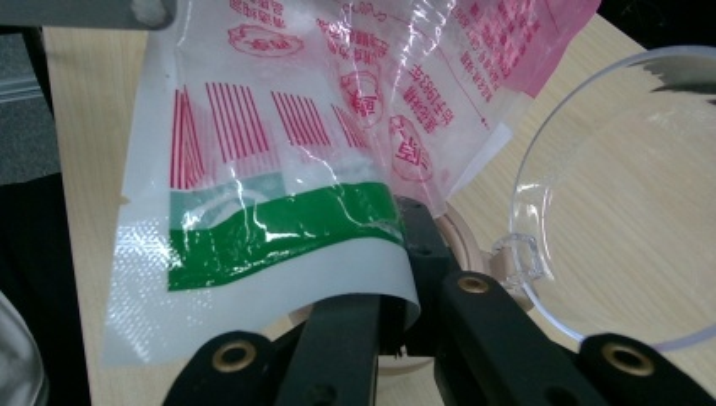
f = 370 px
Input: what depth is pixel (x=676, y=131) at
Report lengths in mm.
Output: 357 mm.
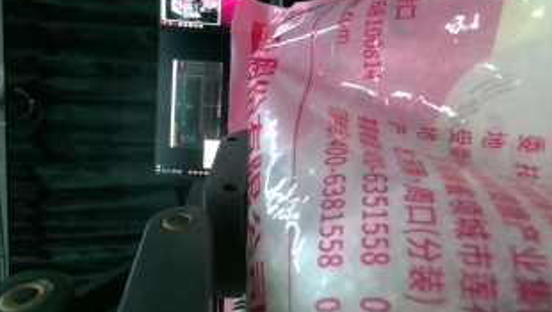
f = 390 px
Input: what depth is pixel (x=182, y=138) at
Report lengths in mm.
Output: 1768 mm.
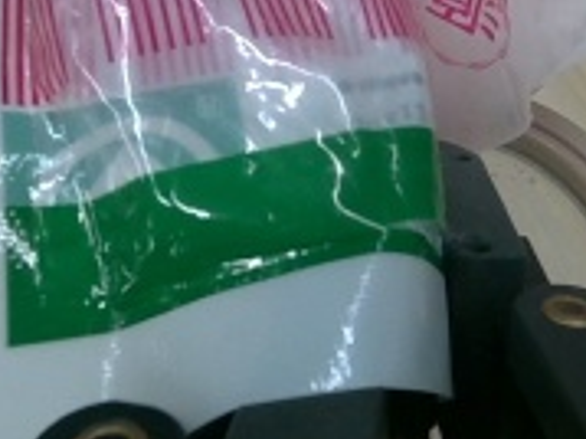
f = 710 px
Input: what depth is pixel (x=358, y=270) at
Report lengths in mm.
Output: 75 mm.
